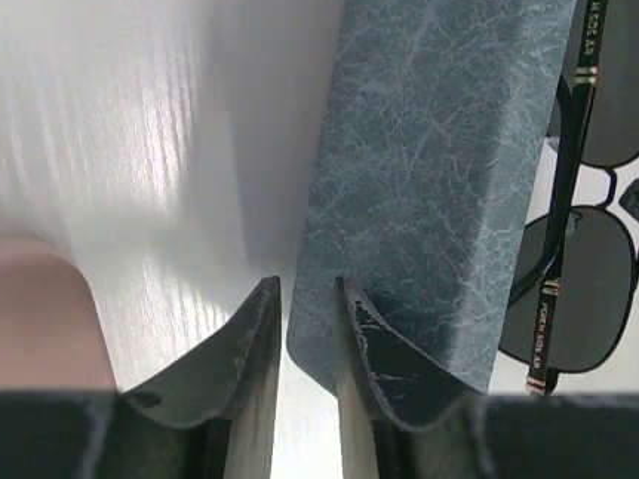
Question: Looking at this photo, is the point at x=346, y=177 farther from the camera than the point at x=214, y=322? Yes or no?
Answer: no

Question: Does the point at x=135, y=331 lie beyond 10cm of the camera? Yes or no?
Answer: yes

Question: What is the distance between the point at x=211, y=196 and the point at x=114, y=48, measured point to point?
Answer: 5cm

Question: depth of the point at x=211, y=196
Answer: 18cm

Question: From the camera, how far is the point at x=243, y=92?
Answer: 18cm

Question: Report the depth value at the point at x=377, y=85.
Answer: 15cm

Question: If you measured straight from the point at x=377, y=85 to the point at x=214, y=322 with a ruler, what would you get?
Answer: 9cm

